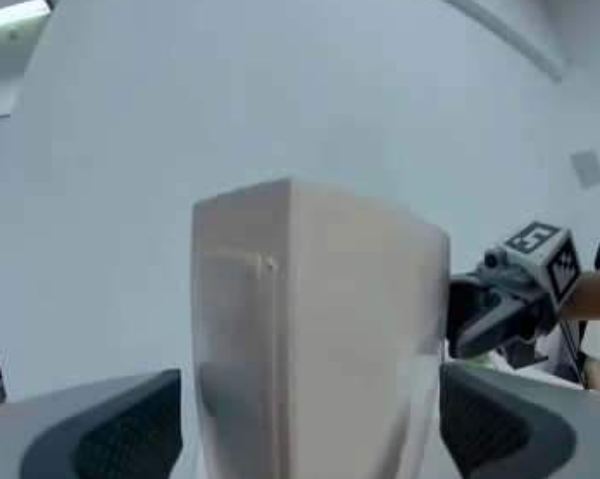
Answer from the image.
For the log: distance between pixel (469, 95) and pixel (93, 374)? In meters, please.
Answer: 1.437 meters
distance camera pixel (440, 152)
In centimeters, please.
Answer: 73.1 centimeters
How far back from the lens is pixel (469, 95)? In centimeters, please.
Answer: 78.8 centimeters
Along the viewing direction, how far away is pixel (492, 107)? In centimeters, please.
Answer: 82.1 centimeters
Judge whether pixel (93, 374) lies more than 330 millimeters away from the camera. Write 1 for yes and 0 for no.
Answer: 1
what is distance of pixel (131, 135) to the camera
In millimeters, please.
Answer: 528 millimeters
